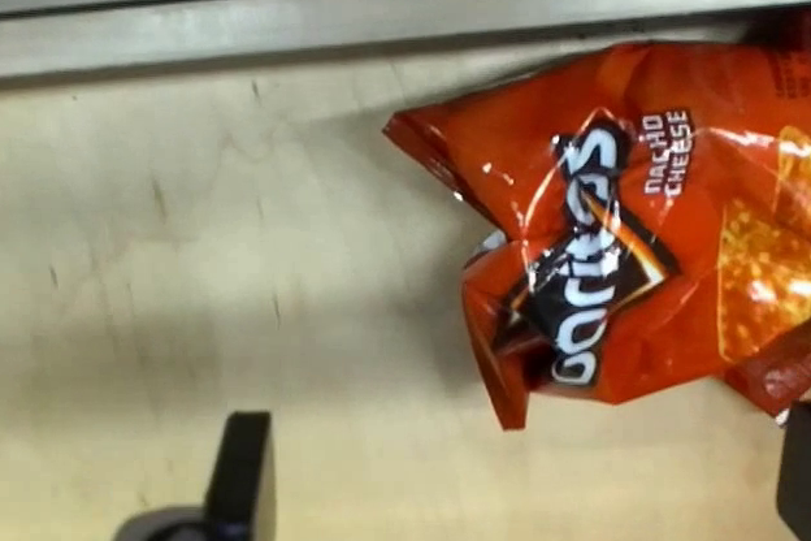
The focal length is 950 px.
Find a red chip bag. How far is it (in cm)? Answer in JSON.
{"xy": [662, 234], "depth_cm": 25.4}
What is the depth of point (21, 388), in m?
0.331
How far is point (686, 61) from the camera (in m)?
0.253
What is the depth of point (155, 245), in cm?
31.2
